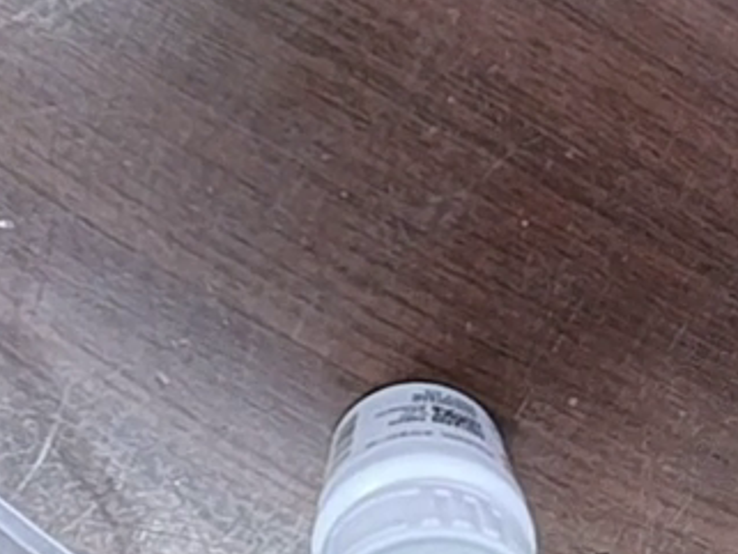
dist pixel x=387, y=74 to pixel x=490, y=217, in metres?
I get 0.032 metres.
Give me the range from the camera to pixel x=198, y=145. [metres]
0.139 metres from the camera.
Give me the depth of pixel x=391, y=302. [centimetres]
Around 14.2 centimetres.
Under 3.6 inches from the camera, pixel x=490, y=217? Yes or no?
No.
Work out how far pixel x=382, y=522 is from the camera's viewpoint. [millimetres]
Estimated at 90 millimetres.
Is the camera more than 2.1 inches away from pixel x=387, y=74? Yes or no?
Yes.
